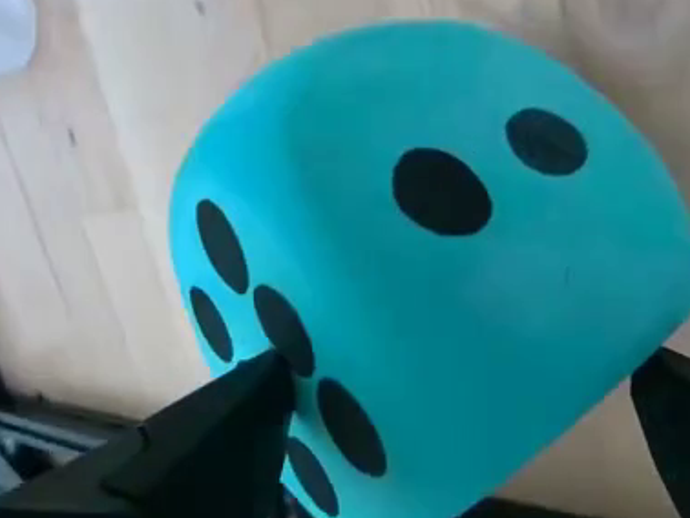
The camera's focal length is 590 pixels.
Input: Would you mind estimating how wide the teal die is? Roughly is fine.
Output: around 7 centimeters
